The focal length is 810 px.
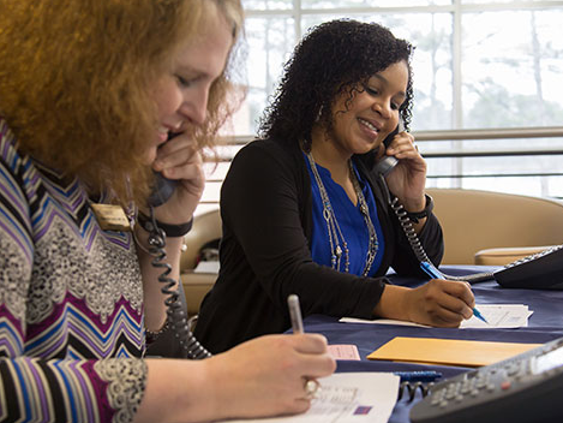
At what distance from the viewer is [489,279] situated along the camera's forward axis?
6.75 ft

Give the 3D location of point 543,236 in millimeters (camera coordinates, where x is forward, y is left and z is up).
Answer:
(3645, -1169, -110)

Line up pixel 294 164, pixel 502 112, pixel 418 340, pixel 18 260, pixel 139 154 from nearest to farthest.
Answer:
pixel 18 260 → pixel 139 154 → pixel 418 340 → pixel 294 164 → pixel 502 112

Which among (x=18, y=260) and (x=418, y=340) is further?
(x=418, y=340)

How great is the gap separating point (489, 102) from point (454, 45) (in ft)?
2.41

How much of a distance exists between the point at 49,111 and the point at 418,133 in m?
3.43

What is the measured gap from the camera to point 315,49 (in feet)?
7.46

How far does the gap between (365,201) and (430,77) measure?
6.89 m

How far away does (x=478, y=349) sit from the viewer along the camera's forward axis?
1.28 metres

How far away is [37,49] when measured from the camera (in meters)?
0.90

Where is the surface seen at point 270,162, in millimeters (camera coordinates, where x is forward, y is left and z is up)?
(2009, 27, 120)

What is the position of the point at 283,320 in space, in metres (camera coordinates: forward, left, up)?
(1.93, -0.01, -0.26)

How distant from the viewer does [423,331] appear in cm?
149

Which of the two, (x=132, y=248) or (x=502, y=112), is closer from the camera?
(x=132, y=248)

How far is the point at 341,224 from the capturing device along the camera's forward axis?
2132mm

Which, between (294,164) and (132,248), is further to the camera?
(294,164)

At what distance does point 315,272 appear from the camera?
1756 millimetres

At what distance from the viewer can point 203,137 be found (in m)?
1.25

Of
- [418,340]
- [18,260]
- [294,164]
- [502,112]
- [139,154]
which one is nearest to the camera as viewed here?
[18,260]

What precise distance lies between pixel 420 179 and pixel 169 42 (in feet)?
4.80

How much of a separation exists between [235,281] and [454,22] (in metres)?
7.18

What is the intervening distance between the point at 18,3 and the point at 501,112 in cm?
834

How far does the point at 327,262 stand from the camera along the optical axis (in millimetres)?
2055
